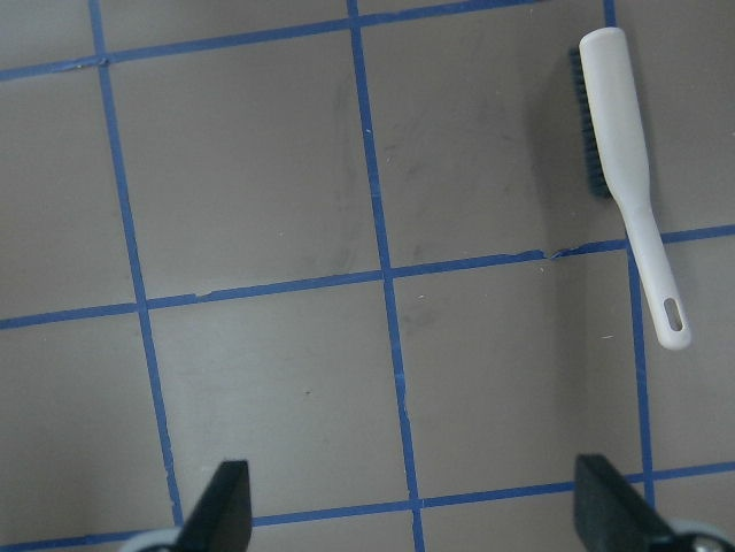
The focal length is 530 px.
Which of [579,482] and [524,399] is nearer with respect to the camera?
[579,482]

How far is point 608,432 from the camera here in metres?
0.533

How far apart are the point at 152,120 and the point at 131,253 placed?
130mm

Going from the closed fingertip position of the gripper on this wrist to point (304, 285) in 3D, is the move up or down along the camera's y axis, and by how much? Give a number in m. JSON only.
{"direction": "up", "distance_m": 0.047}

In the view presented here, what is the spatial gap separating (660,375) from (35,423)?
63.5cm

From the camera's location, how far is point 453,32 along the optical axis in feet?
1.624

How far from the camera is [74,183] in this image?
51.5 cm

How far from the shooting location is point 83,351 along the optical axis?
1.746ft

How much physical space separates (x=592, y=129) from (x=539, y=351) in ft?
0.717

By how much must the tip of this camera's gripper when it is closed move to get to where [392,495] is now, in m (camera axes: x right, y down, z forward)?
(0.007, 0.168, 0.384)

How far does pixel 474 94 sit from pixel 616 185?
0.153 m

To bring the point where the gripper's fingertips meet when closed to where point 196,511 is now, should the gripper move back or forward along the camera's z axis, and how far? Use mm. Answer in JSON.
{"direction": "back", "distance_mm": 42}

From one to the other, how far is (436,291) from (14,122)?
17.35 inches

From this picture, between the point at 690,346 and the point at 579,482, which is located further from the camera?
the point at 690,346

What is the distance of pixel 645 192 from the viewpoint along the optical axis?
456 mm

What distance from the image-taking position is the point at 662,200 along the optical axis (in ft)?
1.671

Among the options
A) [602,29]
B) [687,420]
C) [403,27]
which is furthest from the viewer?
[687,420]

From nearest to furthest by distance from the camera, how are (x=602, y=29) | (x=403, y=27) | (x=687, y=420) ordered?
(x=602, y=29)
(x=403, y=27)
(x=687, y=420)

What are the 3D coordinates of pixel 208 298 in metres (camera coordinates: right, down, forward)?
(-0.164, 0.026, 0.525)

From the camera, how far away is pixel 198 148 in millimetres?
510

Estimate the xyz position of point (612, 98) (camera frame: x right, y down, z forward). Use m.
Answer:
(0.202, -0.147, 0.449)

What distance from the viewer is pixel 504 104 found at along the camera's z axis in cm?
50.1

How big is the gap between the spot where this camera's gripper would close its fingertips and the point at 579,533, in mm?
49

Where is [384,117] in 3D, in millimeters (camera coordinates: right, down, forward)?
(9, -147, 505)

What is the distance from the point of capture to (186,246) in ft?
1.705

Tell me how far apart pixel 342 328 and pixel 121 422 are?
0.247m
